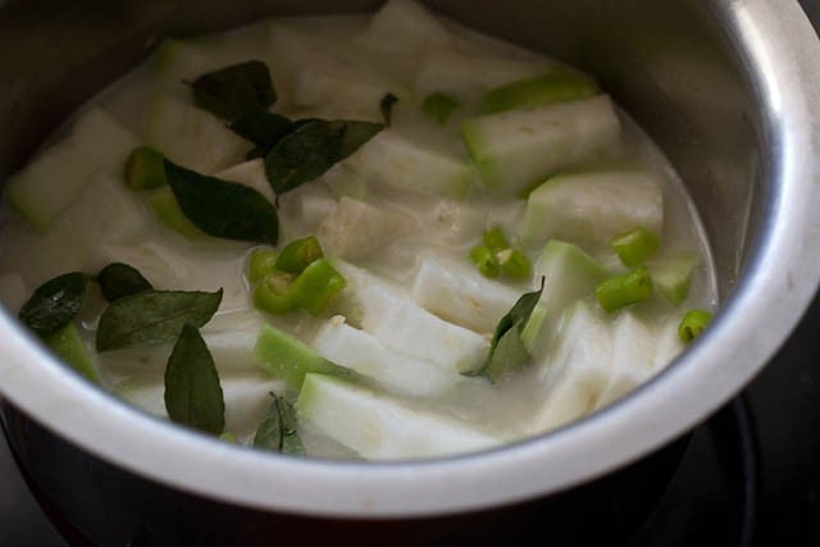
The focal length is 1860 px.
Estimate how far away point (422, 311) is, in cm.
49.0
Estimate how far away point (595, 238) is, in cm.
52.9
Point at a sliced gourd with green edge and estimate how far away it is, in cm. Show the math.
Pixel: (383, 423)
Edges: (299, 400), (504, 441)
Size in pixels = sqrt((504 - 299)**2 + (441 - 400)**2) = 209 px
Real size ~ 5.1 cm
Depth = focal length * real size / size in pixels = 1860 * 5.1 / 209 = 45.4 cm
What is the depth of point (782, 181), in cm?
44.5
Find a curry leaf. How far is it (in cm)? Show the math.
Pixel: (153, 317)
Edges: (98, 332), (221, 299)
Size in pixels = sqrt((221 - 98)**2 + (332 - 299)**2) = 127 px
Real size ~ 3.3 cm
Depth = focal length * real size / size in pixels = 1860 * 3.3 / 127 = 48.3 cm
